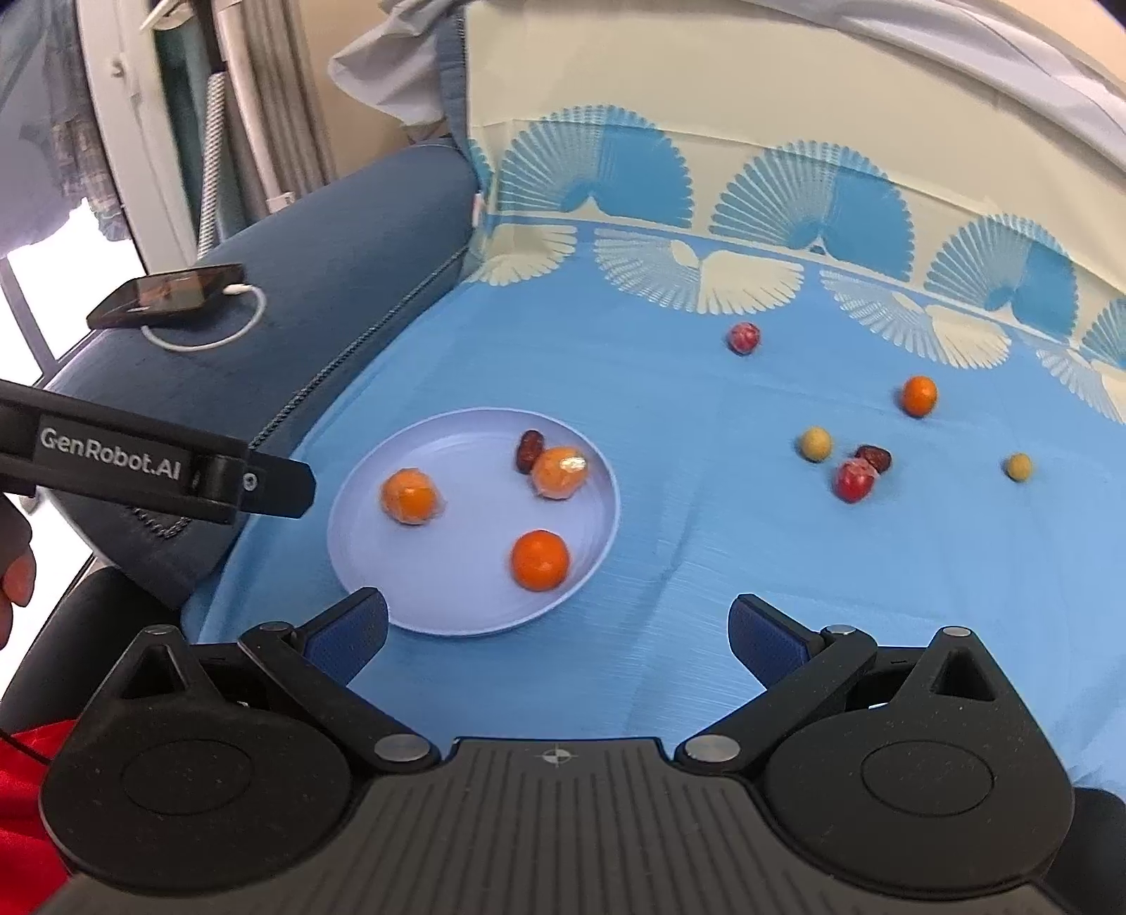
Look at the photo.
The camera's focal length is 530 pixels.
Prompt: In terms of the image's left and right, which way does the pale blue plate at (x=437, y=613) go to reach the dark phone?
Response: Left.

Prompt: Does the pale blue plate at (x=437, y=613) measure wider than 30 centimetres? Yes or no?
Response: No.

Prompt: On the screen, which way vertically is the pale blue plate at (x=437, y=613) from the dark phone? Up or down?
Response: Down.

